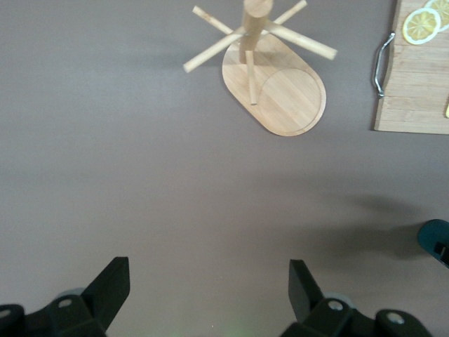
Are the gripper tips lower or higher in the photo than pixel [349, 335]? higher
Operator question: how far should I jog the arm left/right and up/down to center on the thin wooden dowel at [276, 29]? right 5.9 cm, up 19.2 cm
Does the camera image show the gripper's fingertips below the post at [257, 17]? yes
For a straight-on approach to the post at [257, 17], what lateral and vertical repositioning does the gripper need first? right 3.7 cm, up 18.9 cm
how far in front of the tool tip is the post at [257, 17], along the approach 8.9 cm
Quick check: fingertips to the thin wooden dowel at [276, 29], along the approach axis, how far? 12.0 cm
